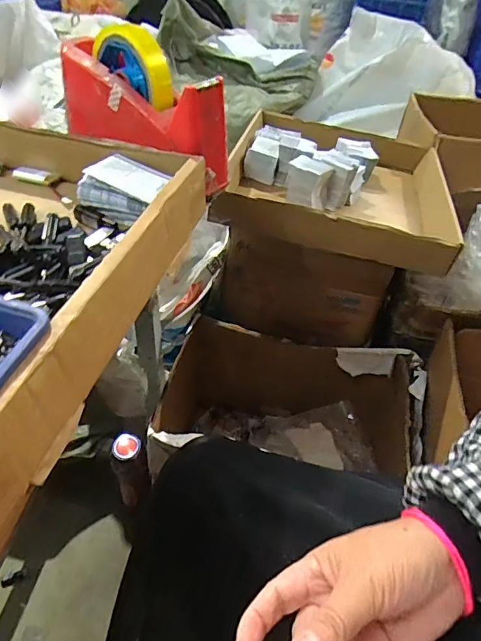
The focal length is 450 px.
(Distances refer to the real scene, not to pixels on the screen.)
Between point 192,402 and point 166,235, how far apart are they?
722mm

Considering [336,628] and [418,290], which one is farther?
[418,290]

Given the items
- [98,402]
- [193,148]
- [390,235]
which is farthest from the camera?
[98,402]

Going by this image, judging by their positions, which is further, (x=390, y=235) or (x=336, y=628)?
(x=390, y=235)

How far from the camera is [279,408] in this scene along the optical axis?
97.1 centimetres

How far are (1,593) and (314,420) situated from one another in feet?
2.17

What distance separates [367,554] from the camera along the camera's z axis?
0.26 meters

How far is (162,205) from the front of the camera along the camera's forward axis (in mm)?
344

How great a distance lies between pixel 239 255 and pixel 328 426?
35.9 cm

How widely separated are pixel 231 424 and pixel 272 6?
6.978ft

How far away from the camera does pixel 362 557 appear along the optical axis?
25.8 cm

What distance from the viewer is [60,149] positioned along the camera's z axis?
1.407ft

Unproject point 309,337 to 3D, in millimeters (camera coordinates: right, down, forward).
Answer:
(139, 33, 899)

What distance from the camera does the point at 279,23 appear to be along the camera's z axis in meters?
2.34

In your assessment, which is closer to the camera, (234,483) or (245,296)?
(234,483)

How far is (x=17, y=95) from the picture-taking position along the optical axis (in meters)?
1.65

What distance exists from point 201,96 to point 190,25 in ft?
3.59

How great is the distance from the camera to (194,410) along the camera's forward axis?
1.04m

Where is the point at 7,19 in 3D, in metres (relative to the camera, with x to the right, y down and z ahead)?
(-0.802, -1.034, 1.539)

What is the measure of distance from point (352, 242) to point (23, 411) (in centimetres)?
53.3

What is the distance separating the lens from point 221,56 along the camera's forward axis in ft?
3.97

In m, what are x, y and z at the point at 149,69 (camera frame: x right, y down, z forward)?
(-0.085, -0.233, 0.416)

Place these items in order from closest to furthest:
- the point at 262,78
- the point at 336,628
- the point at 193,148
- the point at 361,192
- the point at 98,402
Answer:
the point at 336,628
the point at 193,148
the point at 361,192
the point at 98,402
the point at 262,78
